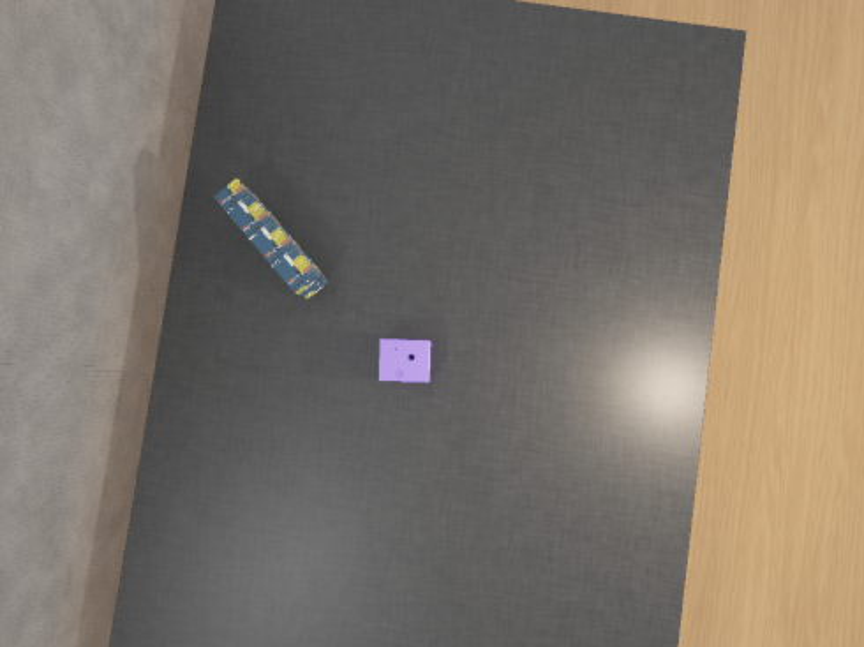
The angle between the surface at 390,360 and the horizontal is 1°.
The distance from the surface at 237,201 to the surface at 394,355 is 14 inches.
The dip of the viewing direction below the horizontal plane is 85°.
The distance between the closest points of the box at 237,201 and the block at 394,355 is 6 inches.
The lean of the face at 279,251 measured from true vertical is 89°.
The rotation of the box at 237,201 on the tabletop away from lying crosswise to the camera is 50°.
